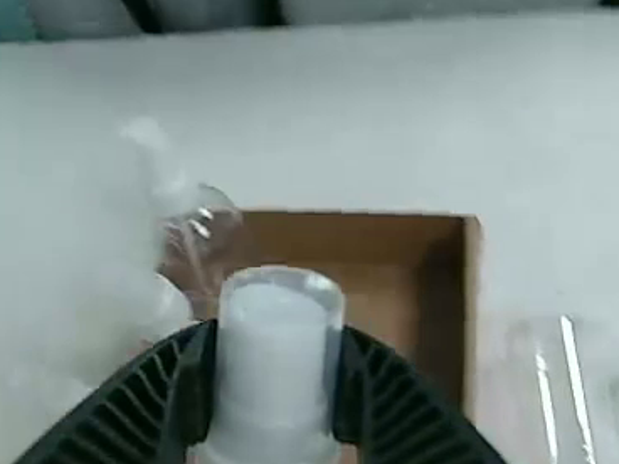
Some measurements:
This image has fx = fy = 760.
Query: Find how much deeper the spot at (406, 205) is than the spot at (530, 409) in this image. Give it in meters. A rough figure will do. Number only.
Result: 0.07
Query: Tell me which of the spot at (614, 216) and the spot at (93, 216) is more distant from the lens.
Result: spot at (93, 216)
Query: If I'm looking through this camera, how far away is the spot at (332, 194)? Give it in meters. A rough figure will do. Number only.
Result: 0.45
Query: How far does the camera sit from the spot at (184, 120)? Give it in meters. A rough figure will do. Number only.
Result: 0.50
Query: Using depth, how far is the spot at (93, 216) from the spot at (184, 120)? Give it in meters. A rough figure will do. Number only.
Result: 0.09
Query: depth from camera for the spot at (298, 29)
Give it in meters. A rough figure will do. Number only.
Result: 0.53
